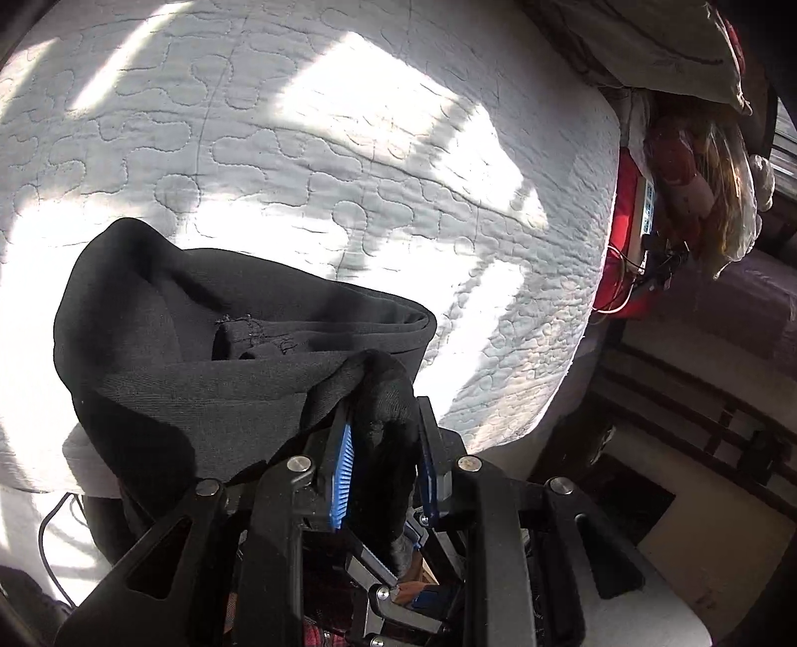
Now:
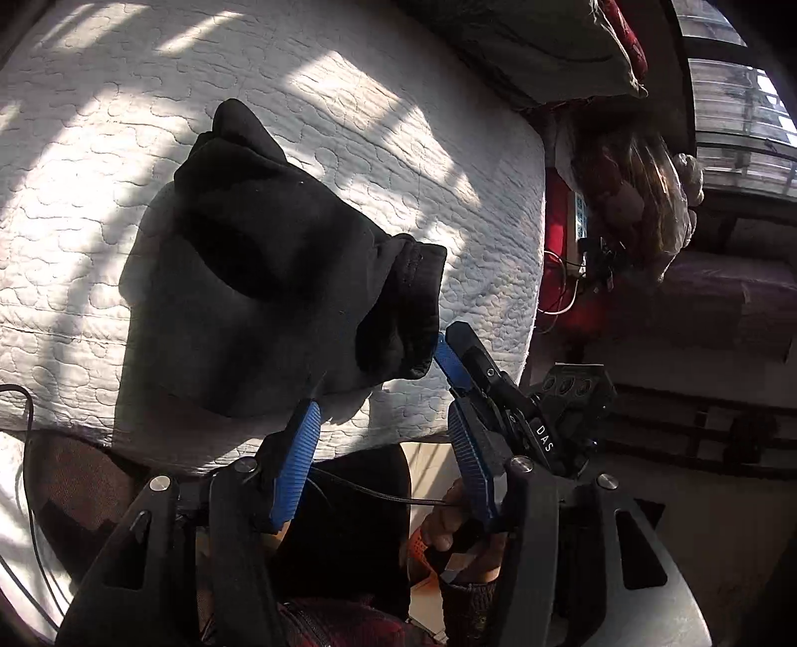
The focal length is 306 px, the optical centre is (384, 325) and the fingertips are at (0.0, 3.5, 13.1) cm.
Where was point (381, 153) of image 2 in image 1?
[428, 188]
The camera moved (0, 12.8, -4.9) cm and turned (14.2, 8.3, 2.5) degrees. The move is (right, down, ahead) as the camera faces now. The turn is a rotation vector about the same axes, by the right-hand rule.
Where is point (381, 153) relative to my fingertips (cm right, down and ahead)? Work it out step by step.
Same point in image 1: (428, 188)
Lens distortion: too large to triangulate
Estimated depth ≈ 27.3 cm
Right of the camera ≈ -0.3 cm
Down from the camera ≈ -17.3 cm
From the fingertips = (right, down, depth) − fingertips = (-0.3, -17.3, 27.3) − (0.0, 3.5, 13.1) = (-0.3, -20.8, 14.2) cm
Between the fingers? no
